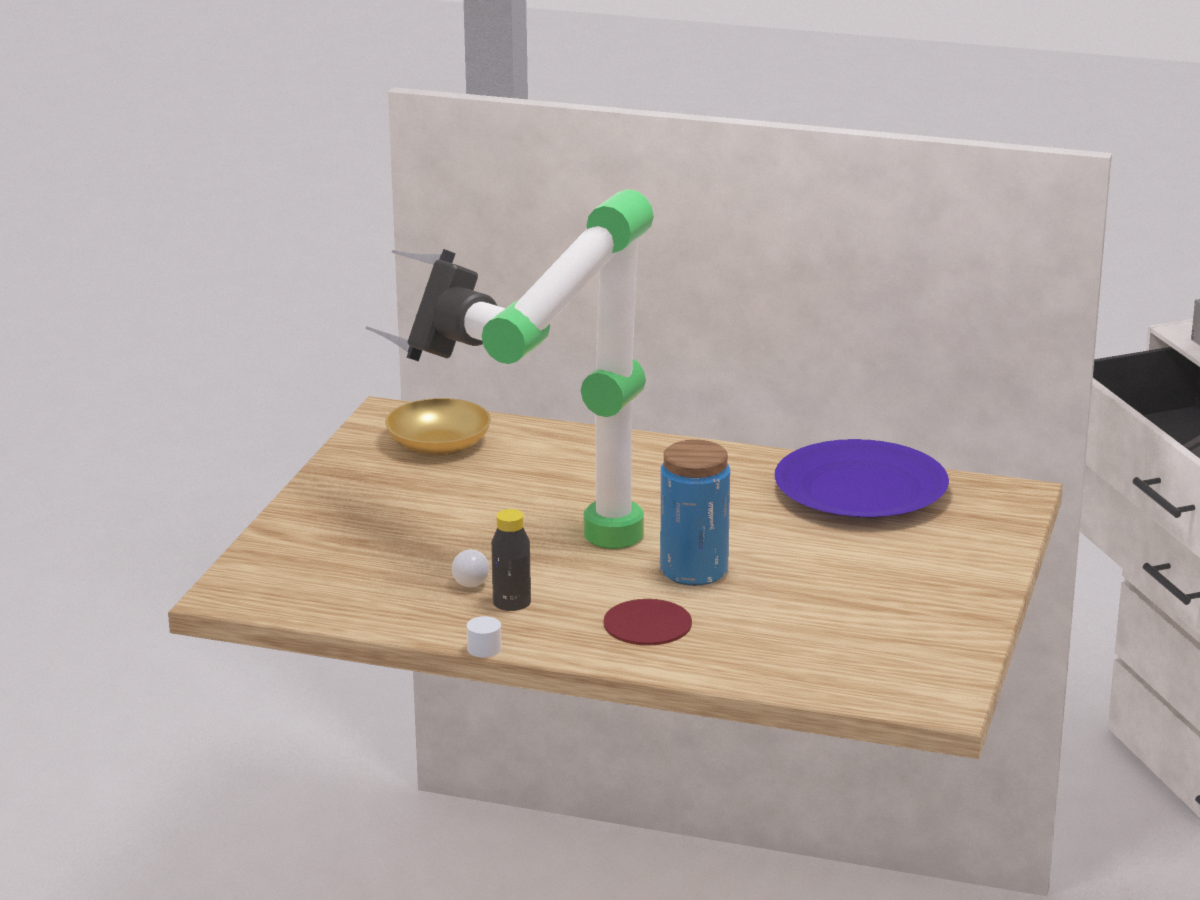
depth reading for the plate @ (861, 477) (metres) = 3.18
camera depth of the bowl @ (438, 425) (metres) = 3.31
deeper object, pixel (304, 57) vs the ball @ (470, 568) = pixel (304, 57)
point-to-point distance pixel (668, 566)–the plate @ (861, 477) (metres) = 0.36
nearer to lens (the jar @ (694, 512) / pixel (178, 562)) = jar @ (694, 512)
pixel (668, 566) z-depth (metres) = 2.94
